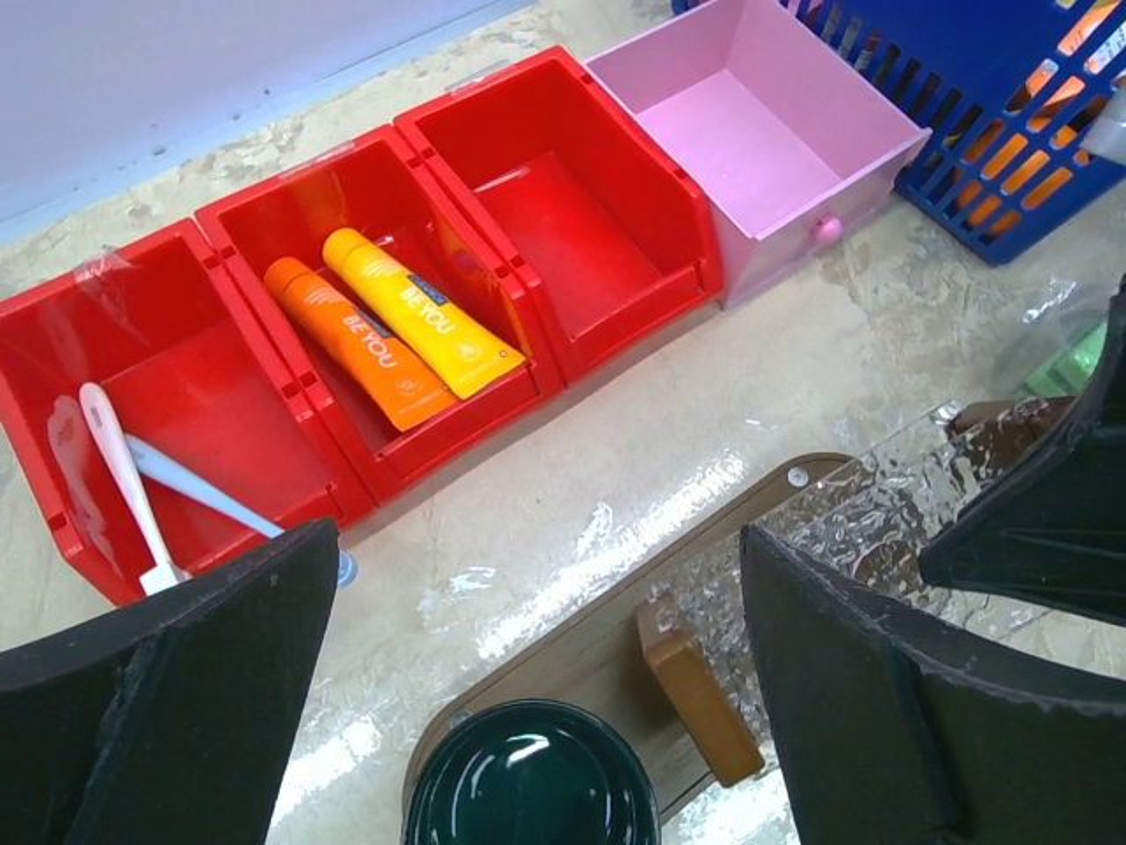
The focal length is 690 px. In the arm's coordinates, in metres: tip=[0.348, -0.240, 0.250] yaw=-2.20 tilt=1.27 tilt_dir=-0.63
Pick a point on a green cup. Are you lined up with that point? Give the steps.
Green cup: pixel (530, 773)
Going straight down, the gripper lands at: (542, 654)
Error right in the image ≈ -0.004 m
Error up in the image ≈ -0.052 m
Image right, in the arm's axes = (cos(yaw), sin(yaw)) = (cos(-2.20), sin(-2.20)) = (-0.589, -0.808)
Image up, in the arm's axes = (-sin(yaw), cos(yaw)) = (0.808, -0.589)
Move = error right × image right + error up × image up = -0.004 × (-0.589, -0.808) + (-0.052) × (0.808, -0.589) = (-0.040, 0.034) m
New position = tip + move = (0.348, -0.240) + (-0.040, 0.034) = (0.308, -0.206) m
Length of the move = √((-0.040)² + 0.034²) = 0.052 m
Lined up (within 0.02 m)? 0.052 ≥ 0.02, so no
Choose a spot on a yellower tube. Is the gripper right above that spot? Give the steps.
Yellower tube: pixel (447, 338)
Going straight down, the gripper lands at: (542, 654)
Error right in the image ≈ -0.056 m
Error up in the image ≈ 0.165 m
Image right, in the arm's axes = (cos(yaw), sin(yaw)) = (cos(-2.20), sin(-2.20)) = (-0.589, -0.808)
Image up, in the arm's axes = (-sin(yaw), cos(yaw)) = (0.808, -0.589)
Move = error right × image right + error up × image up = -0.056 × (-0.589, -0.808) + 0.165 × (0.808, -0.589) = (0.166, -0.052) m
New position = tip + move = (0.348, -0.240) + (0.166, -0.052) = (0.514, -0.292) m
Length of the move = √(0.166² + (-0.052)²) = 0.174 m
Lined up (within 0.02 m)? 0.174 ≥ 0.02, so no
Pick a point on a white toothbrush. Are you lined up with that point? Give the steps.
White toothbrush: pixel (99, 414)
Going straight down, the gripper lands at: (542, 654)
Error right in the image ≈ -0.248 m
Error up in the image ≈ 0.124 m
Image right, in the arm's axes = (cos(yaw), sin(yaw)) = (cos(-2.20), sin(-2.20)) = (-0.589, -0.808)
Image up, in the arm's axes = (-sin(yaw), cos(yaw)) = (0.808, -0.589)
Move = error right × image right + error up × image up = -0.248 × (-0.589, -0.808) + 0.124 × (0.808, -0.589) = (0.246, 0.127) m
New position = tip + move = (0.348, -0.240) + (0.246, 0.127) = (0.594, -0.113) m
Length of the move = √(0.246² + 0.127²) = 0.277 m
Lined up (within 0.02 m)? 0.277 ≥ 0.02, so no
